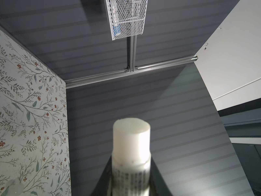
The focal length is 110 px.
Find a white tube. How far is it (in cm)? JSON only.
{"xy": [131, 152], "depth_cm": 6.2}
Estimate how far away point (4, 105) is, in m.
0.320
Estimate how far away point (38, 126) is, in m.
0.429
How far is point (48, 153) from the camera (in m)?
0.451
